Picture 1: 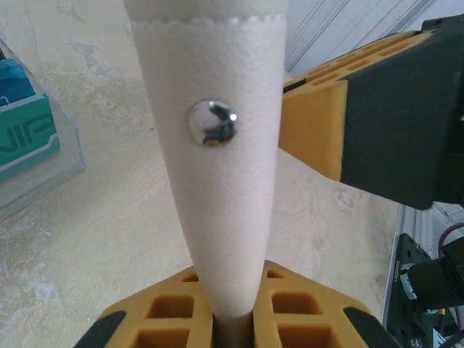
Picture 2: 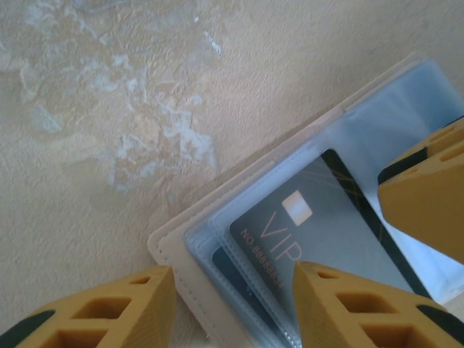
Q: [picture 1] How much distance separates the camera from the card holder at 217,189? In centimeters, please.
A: 4.4
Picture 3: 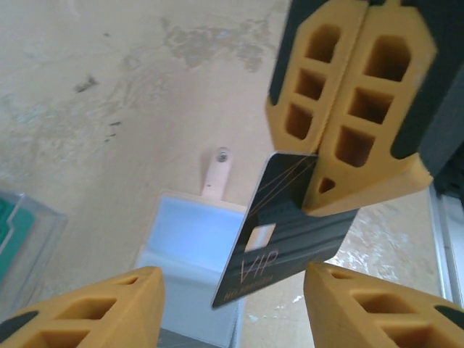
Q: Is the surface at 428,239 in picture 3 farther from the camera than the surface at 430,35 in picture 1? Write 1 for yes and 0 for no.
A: 1
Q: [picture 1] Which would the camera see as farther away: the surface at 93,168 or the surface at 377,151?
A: surface at 93,168
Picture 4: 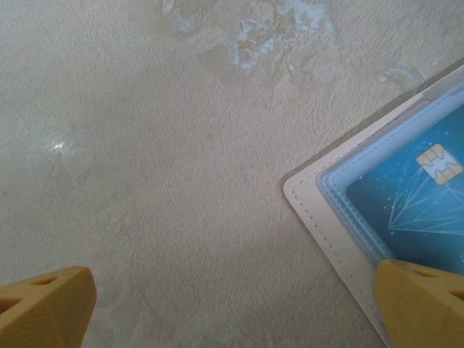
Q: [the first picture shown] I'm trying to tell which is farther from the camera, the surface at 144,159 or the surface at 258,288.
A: surface at 144,159
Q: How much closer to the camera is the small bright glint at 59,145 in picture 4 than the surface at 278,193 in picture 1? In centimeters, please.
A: 26.5
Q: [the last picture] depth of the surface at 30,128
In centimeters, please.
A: 12.9
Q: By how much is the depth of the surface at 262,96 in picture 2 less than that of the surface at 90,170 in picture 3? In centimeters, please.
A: 17.5
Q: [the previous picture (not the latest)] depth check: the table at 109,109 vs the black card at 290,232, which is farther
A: table
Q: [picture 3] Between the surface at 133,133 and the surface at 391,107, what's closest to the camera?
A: surface at 391,107
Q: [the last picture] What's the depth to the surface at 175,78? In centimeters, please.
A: 11.9
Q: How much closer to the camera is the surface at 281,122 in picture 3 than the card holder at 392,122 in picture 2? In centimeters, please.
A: 3.0
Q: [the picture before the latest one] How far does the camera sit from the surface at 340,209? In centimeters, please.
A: 9.3
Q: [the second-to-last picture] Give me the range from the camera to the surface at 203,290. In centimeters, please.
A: 24.7
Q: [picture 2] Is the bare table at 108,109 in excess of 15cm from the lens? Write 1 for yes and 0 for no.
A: 0
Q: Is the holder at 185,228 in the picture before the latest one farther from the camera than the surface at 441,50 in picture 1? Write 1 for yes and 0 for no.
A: 1
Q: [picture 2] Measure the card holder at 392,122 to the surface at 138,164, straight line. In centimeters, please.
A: 11.2
